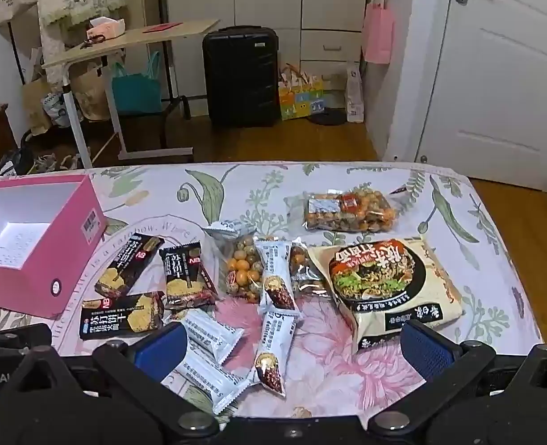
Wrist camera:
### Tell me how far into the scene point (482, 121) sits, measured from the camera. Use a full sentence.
The estimated depth of point (482, 121) from the camera is 1.229 m.

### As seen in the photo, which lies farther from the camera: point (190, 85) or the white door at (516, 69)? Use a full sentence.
Comparing the white door at (516, 69) and point (190, 85), the more distant object is point (190, 85).

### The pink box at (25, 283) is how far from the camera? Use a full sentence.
The pink box at (25, 283) is at a depth of 0.348 m.

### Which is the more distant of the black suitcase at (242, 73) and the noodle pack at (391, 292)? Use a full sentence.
Comparing the black suitcase at (242, 73) with the noodle pack at (391, 292), the object at greater depth is the black suitcase.

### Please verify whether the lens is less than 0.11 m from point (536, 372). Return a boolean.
true

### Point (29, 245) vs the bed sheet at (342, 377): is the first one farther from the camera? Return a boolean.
true

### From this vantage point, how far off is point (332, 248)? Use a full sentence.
The camera sees point (332, 248) at a depth of 0.424 m.

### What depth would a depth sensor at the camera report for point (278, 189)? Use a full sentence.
From where the picture was taken, point (278, 189) is about 0.597 m away.

